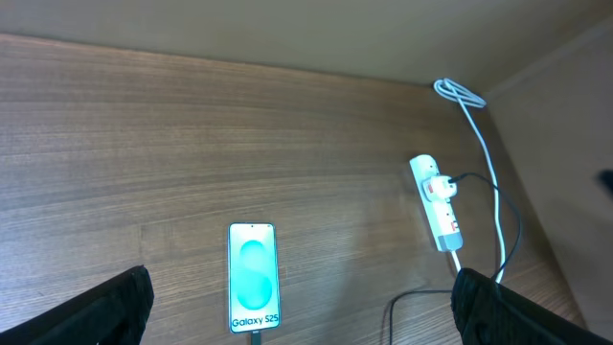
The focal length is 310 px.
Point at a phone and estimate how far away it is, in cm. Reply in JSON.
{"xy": [254, 305], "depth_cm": 42.1}
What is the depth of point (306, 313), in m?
0.46
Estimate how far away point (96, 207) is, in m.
0.39
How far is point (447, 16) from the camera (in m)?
0.58
